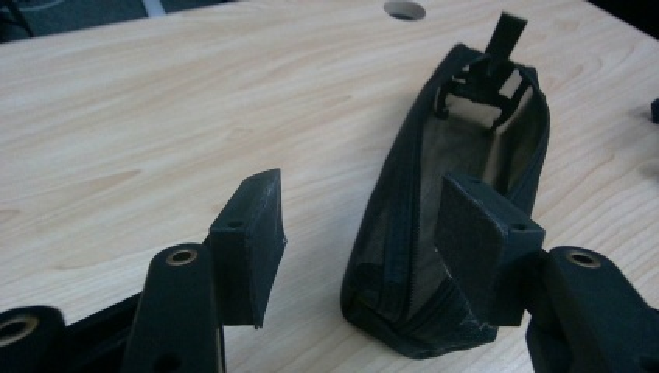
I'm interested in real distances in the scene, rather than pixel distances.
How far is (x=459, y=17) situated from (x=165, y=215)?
37.6cm

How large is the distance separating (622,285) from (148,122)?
285 millimetres

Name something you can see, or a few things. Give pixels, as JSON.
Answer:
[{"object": "pouch", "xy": [435, 257]}]

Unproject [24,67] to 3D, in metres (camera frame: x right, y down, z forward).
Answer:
(-0.259, -0.101, 0.284)

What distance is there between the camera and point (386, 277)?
0.445 ft

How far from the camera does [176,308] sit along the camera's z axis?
5.8 cm

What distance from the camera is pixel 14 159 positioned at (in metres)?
0.231

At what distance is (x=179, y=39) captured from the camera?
32.3 centimetres

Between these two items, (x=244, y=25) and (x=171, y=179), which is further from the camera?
(x=244, y=25)

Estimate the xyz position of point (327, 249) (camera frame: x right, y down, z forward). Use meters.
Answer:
(-0.002, 0.039, 0.210)

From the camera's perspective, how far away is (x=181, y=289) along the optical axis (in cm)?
6.2

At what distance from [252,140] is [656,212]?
0.304 meters

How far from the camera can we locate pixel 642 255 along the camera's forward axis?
0.737ft

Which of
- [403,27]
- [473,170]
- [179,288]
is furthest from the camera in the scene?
[403,27]

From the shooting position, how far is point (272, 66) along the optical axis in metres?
0.310

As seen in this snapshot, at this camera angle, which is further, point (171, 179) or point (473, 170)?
point (473, 170)

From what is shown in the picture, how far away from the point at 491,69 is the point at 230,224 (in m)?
0.247

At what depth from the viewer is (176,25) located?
337mm
